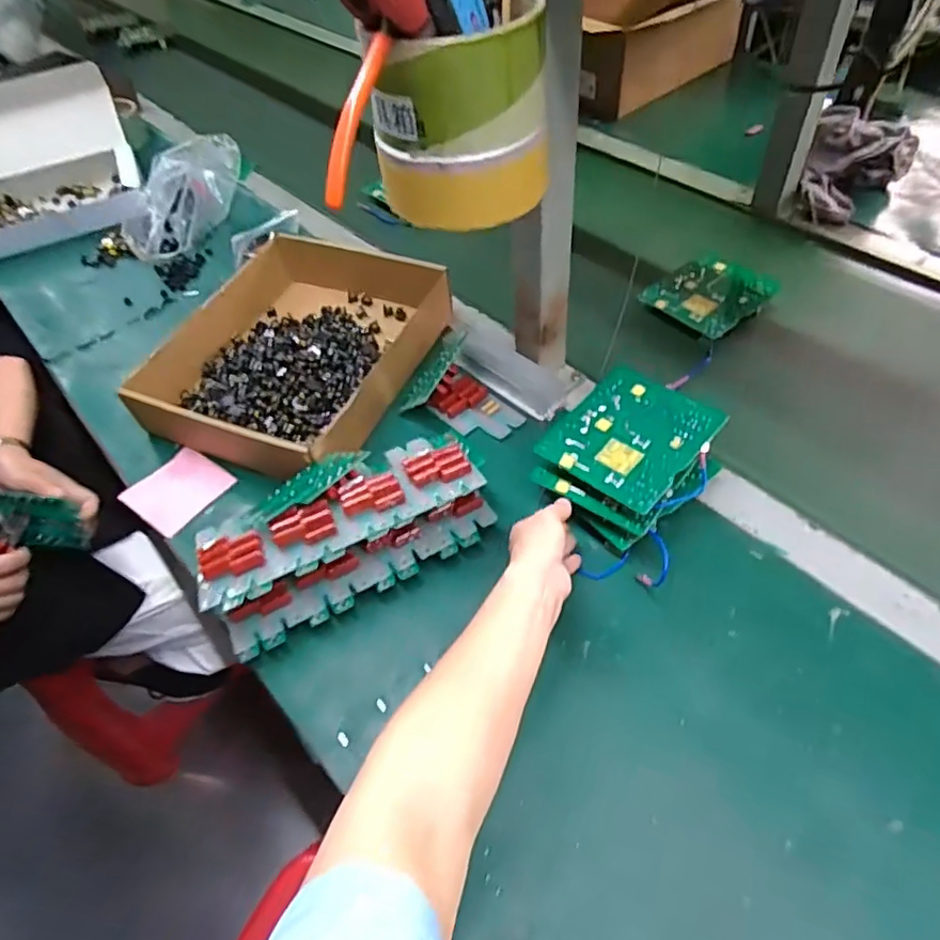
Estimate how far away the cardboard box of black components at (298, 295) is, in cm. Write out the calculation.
Edges: (202, 453), (401, 257)
Physical size ~ 31.6 cm
Apparent size = sqrt((401 - 202)**2 + (453 - 257)**2) = 279 px
Focal length ~ 640 px
Depth = focal length * physical size / apparent size = 640 * 31.6 / 279 = 72.5 cm
